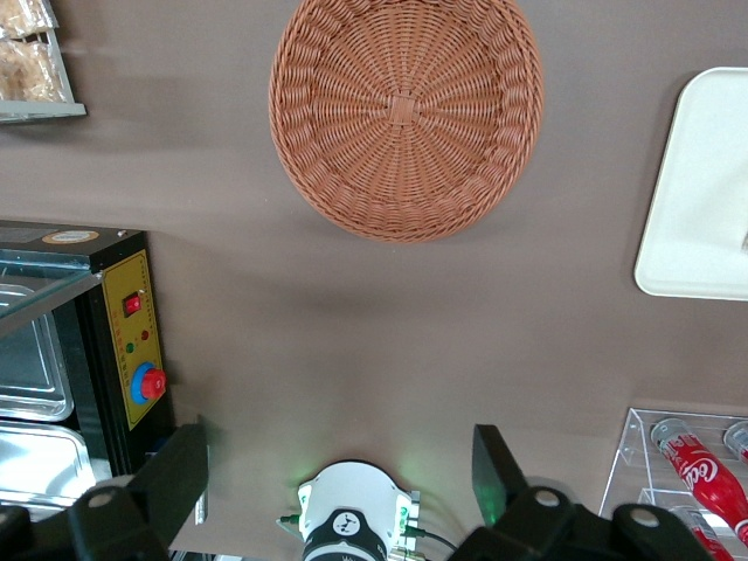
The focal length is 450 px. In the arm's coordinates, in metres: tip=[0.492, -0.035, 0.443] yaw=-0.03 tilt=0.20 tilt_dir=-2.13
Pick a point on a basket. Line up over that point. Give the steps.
Basket: at (406, 102)
Going straight down, the gripper lands at: (399, 215)
Gap right in the image ≈ 0.006 m
Gap up in the image ≈ 0.130 m
Image right, in the arm's axes = (cos(yaw), sin(yaw)) = (cos(-0.03), sin(-0.03)) = (1.000, -0.030)
Image up, in the arm's axes = (-sin(yaw), cos(yaw)) = (0.030, 1.000)
Move = gap right · image right + gap up · image up = 0.006 · (1.000, -0.030) + 0.130 · (0.030, 1.000) = (0.010, 0.130) m
New position = tip + move = (0.492, -0.035) + (0.010, 0.130) = (0.502, 0.095) m
Distance to move = √(0.010² + 0.130²) = 0.130 m
Lined up to begin with (within 0.02 m)? 0.130 ≥ 0.02, so no
